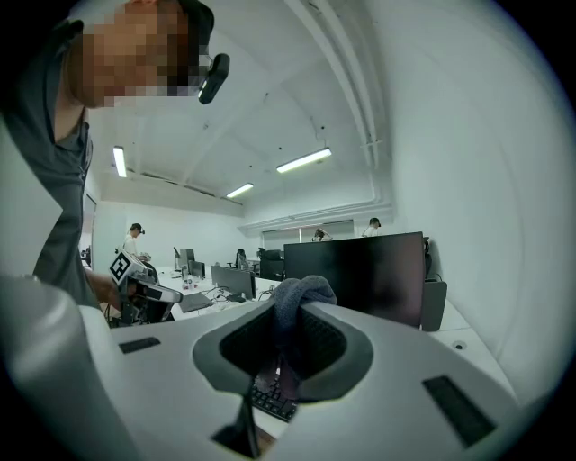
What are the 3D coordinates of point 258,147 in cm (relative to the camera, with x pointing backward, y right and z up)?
(-265.4, -63.8, 186.2)

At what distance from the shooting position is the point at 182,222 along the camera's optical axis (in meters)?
3.506

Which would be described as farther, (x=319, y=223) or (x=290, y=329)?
(x=319, y=223)

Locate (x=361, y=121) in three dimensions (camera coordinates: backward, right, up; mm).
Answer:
(-1449, 1025, 1557)

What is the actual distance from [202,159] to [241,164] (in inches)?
38.46

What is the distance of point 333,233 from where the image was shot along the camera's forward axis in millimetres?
3706

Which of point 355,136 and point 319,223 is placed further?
point 319,223

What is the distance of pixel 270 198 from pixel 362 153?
3.008m

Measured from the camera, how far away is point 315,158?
2.359 m

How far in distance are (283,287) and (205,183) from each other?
15.924ft

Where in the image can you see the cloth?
(301, 296)

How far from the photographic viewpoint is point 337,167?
124.13 inches

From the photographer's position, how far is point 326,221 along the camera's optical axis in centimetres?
365.4

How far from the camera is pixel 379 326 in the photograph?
56 millimetres

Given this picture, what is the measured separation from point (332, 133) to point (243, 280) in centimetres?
295.3

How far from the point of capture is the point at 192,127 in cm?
183.9

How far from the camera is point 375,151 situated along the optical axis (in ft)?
6.748

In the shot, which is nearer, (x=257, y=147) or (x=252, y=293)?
(x=252, y=293)
